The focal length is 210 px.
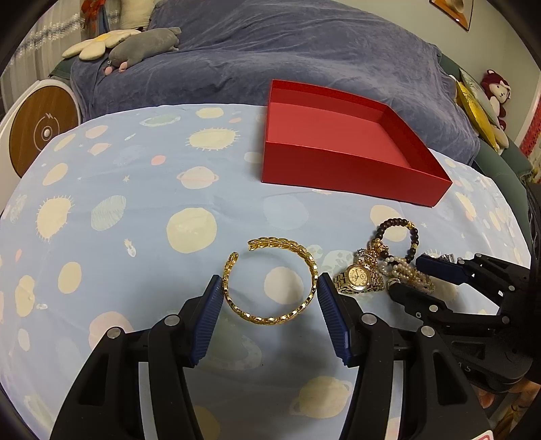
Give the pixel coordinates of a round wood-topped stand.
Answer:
(41,132)

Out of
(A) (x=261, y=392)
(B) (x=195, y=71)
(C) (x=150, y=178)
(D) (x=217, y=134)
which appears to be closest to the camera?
(A) (x=261, y=392)

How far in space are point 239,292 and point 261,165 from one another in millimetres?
144

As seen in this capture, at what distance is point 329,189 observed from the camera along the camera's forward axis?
0.709 feet

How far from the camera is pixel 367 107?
13.16 inches

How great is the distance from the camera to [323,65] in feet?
2.232

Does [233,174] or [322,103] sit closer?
[233,174]

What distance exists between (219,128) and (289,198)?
0.527ft

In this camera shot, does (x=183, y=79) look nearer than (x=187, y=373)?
No

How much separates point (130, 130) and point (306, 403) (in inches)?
15.93

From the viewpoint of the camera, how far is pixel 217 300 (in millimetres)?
102

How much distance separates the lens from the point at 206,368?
10.8 cm

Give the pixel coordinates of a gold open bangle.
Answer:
[257, 318]

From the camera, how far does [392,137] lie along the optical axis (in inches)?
12.76

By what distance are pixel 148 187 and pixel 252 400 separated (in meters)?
0.213

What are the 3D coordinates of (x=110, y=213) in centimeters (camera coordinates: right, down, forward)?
(-16.5, -1.5, 16.7)

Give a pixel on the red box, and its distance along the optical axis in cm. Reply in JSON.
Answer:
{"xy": [338, 169], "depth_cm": 19.5}

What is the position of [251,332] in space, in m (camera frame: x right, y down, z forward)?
(-0.014, 0.070, 0.127)

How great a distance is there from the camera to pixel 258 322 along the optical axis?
11.7 centimetres

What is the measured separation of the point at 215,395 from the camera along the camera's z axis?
9.8 centimetres

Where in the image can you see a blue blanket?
(304, 44)
